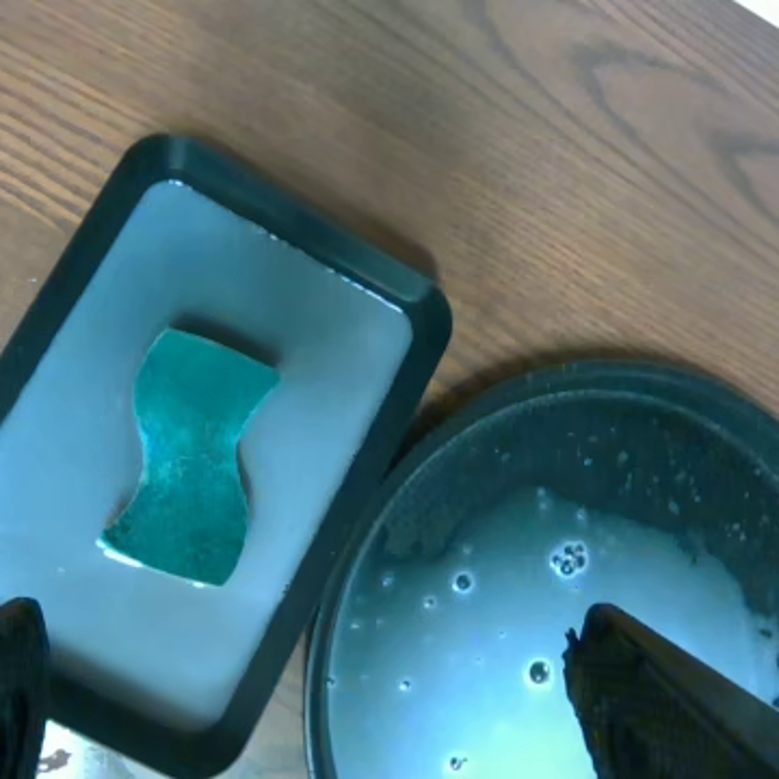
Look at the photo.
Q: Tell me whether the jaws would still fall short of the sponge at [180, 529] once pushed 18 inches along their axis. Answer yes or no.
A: No
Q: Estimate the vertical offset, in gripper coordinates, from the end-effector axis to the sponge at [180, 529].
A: 5.6 inches down
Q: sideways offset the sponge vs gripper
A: 2.5 inches to the left
